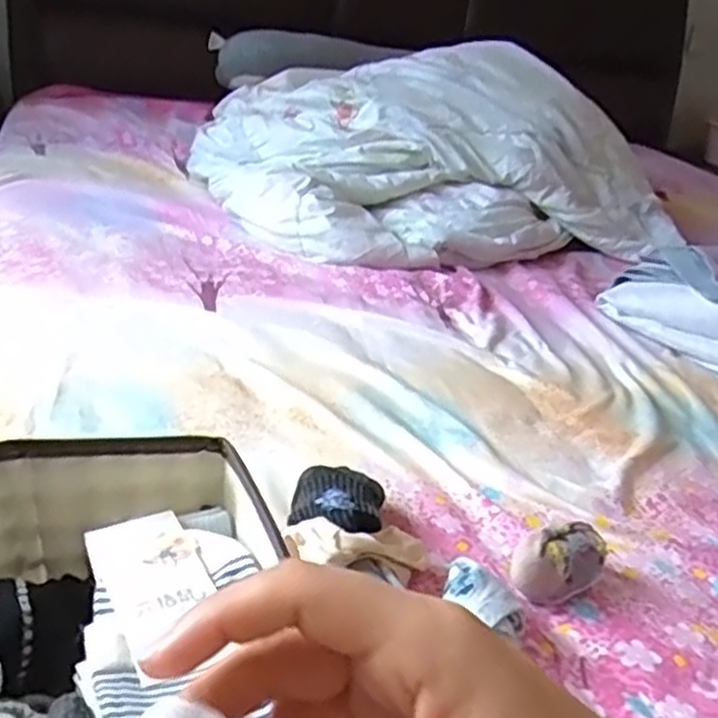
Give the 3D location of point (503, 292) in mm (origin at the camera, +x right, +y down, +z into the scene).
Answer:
(212, -98, 1123)

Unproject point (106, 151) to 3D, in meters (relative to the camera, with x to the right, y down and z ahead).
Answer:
(-0.504, -0.414, 1.525)

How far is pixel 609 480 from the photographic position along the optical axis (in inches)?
27.31

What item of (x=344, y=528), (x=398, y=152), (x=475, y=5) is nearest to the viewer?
(x=344, y=528)

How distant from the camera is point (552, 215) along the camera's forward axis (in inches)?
52.61

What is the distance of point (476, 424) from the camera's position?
2.470 feet

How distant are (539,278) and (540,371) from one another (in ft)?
1.138

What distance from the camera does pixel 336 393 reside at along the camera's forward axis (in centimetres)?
78.0

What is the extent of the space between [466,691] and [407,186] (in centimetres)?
113.5

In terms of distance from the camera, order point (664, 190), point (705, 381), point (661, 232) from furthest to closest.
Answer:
point (664, 190) > point (661, 232) > point (705, 381)

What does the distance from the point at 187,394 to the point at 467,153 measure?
2.461 feet

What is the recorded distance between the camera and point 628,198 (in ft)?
4.765

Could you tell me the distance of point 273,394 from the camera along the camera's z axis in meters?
0.765

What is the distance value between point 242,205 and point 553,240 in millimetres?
535

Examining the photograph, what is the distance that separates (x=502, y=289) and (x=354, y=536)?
71.6cm

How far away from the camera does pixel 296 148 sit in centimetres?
129.8

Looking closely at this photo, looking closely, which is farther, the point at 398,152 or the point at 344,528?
the point at 398,152

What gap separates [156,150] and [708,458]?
123.7 cm

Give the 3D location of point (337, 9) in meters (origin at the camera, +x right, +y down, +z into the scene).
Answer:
(-0.062, -1.012, 2.213)

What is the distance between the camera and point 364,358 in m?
0.861

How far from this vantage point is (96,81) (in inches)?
81.28

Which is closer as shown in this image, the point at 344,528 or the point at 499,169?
the point at 344,528
